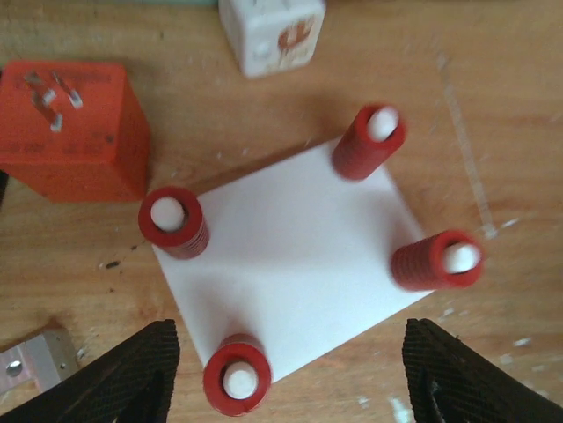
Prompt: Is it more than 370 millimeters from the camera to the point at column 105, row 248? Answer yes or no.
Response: No.

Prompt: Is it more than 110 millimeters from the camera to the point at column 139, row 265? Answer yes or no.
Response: Yes.

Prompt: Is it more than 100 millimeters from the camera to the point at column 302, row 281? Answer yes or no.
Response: Yes.

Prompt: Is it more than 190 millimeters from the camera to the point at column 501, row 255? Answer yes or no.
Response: Yes.

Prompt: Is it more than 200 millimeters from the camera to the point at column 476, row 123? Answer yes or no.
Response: Yes.

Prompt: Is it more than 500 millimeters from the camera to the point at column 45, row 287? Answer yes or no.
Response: No.

